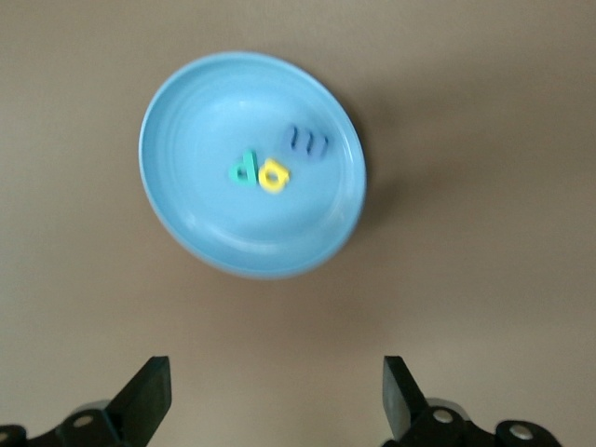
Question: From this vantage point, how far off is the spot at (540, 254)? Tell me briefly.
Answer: In this image, the depth of the spot at (540, 254) is roughly 32.6 cm.

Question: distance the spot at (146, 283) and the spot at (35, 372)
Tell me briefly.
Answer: As the crow flies, the spot at (146, 283) to the spot at (35, 372) is 27.9 cm.

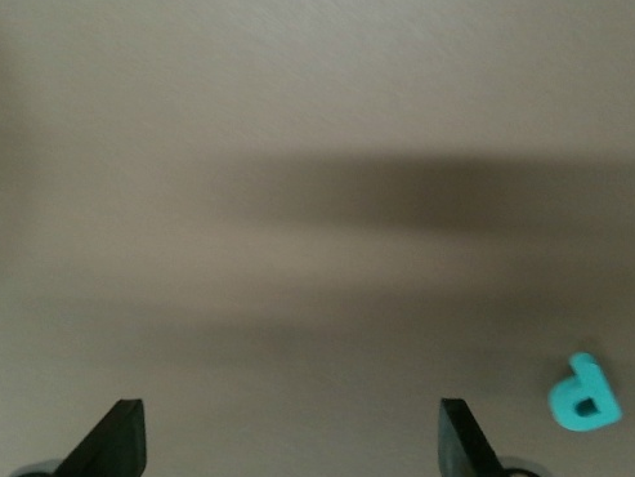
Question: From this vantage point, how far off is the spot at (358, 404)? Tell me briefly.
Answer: In this image, the depth of the spot at (358, 404) is roughly 23.8 cm.

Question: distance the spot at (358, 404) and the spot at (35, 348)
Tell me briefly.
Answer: As the crow flies, the spot at (358, 404) to the spot at (35, 348) is 16.4 cm.

